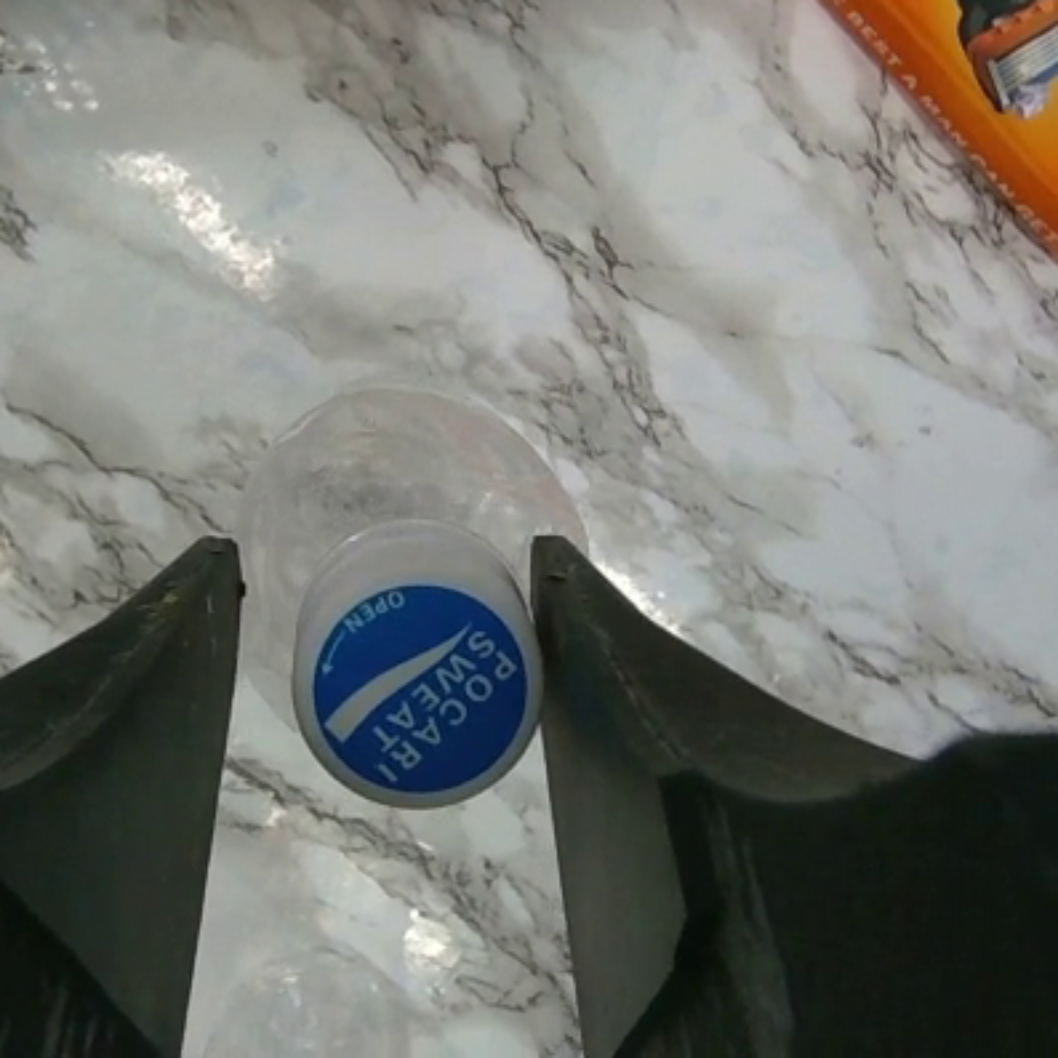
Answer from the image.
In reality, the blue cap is 2.7 cm wide.
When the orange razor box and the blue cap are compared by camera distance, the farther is the orange razor box.
